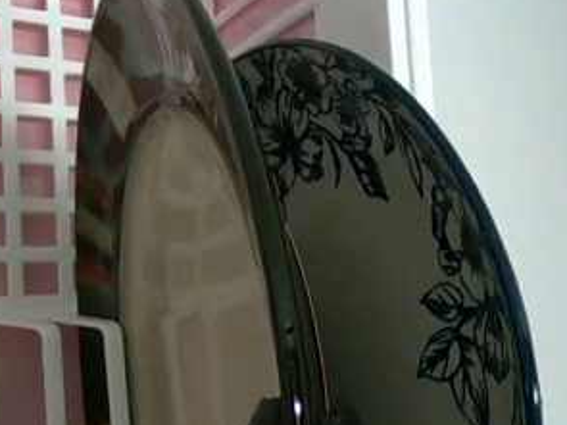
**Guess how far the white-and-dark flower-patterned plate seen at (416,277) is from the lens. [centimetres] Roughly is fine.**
It's about 18 cm away.

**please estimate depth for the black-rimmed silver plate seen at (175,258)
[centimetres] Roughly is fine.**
Approximately 24 cm.

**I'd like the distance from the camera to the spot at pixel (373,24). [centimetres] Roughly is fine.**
It's 26 cm away.

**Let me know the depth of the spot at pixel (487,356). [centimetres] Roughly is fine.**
That's 16 cm.

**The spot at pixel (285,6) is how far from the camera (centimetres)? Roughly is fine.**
It's roughly 30 cm from the lens.

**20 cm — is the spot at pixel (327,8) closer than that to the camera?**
No.

